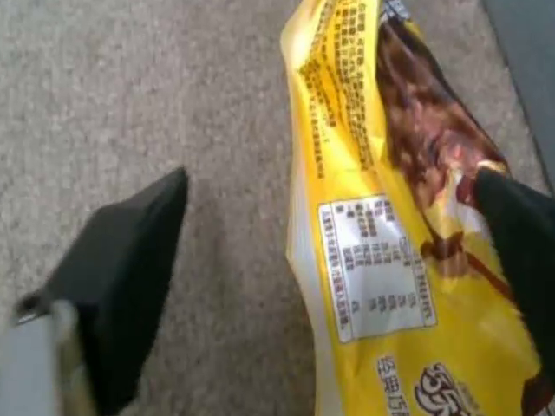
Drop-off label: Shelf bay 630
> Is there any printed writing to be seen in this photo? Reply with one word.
Yes
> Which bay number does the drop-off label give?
Bay 630
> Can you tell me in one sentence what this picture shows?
A yellow and brown printed wrapper lies on a speckled grey surface between the dark fingers of a gripper.
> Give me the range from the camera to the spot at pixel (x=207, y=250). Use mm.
About 133 mm
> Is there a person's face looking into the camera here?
No, there isn't a person's face in the photo.
